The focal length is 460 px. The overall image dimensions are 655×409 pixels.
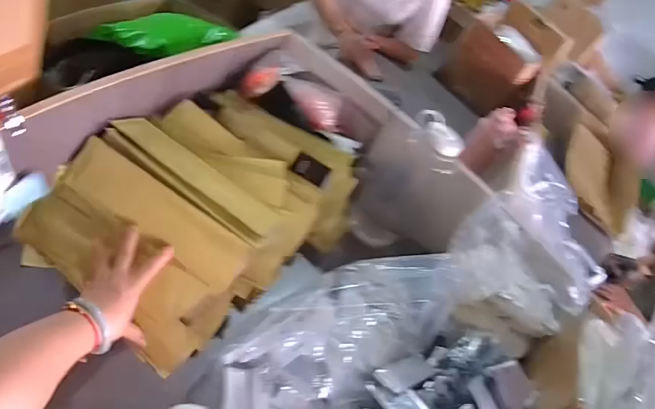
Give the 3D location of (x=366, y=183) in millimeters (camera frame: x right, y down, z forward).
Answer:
(77, -41, 891)

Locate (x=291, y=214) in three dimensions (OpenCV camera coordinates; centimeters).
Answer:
(-4.8, 1.3, 61.1)

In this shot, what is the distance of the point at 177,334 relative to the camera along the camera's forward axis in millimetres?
545

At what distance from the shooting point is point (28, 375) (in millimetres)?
322

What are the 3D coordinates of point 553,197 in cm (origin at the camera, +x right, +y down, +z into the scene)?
(64.5, -3.7, 118.5)

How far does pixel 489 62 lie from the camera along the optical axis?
5.662 feet

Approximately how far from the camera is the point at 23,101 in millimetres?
507

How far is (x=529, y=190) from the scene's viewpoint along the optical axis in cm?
117.0

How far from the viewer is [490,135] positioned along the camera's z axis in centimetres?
111.8

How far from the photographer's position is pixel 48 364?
35.1cm

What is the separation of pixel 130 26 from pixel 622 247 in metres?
1.858

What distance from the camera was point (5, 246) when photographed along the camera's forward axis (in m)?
0.544

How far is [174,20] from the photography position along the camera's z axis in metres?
0.815

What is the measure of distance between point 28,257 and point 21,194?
97 mm

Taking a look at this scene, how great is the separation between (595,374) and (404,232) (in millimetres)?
468
